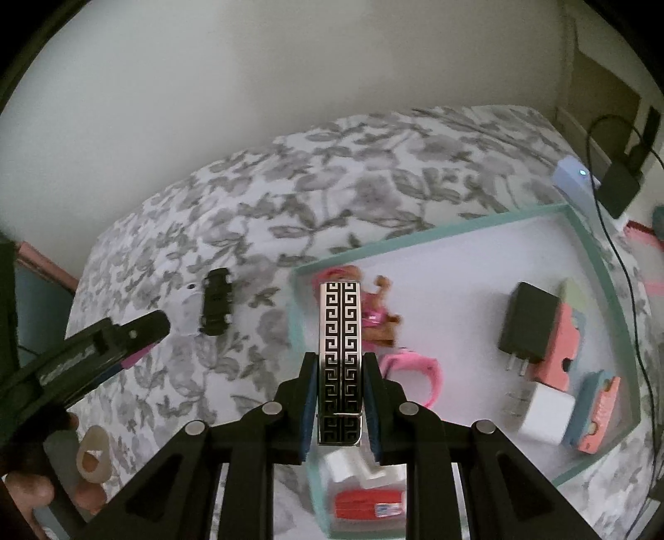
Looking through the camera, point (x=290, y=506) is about 7 in away.
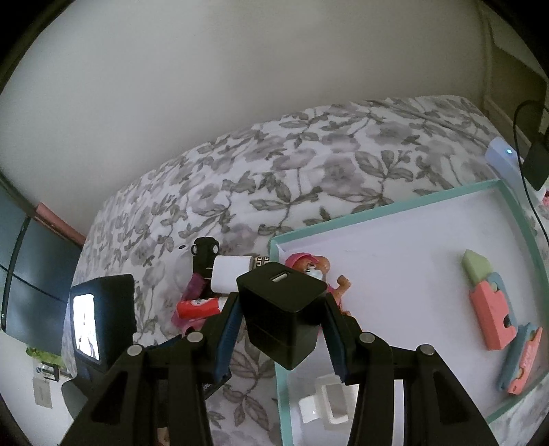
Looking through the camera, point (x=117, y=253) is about 15 in away.
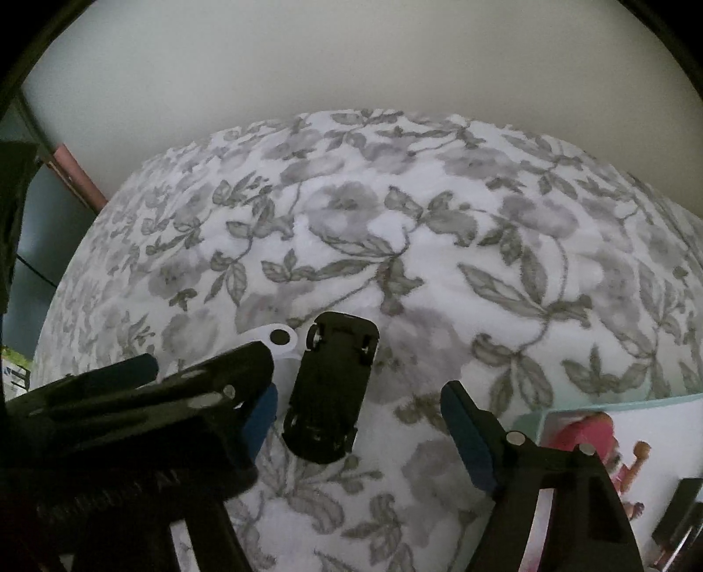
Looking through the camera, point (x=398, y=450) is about 5 in away.
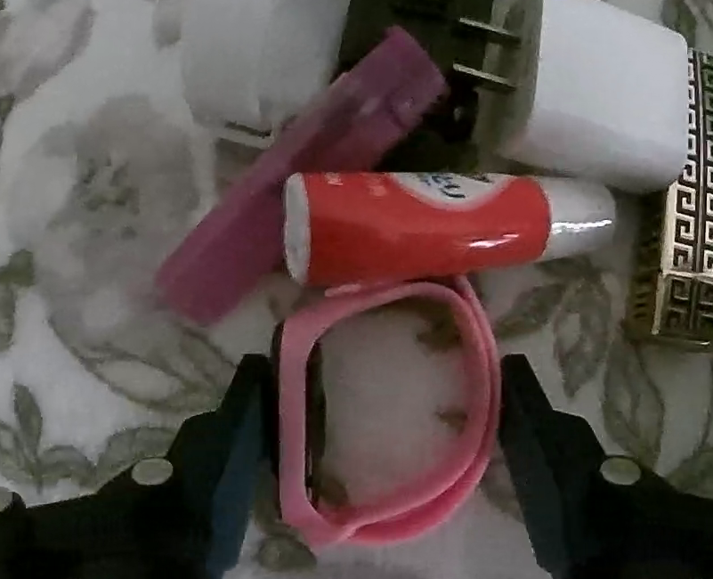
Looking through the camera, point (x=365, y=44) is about 4 in away.
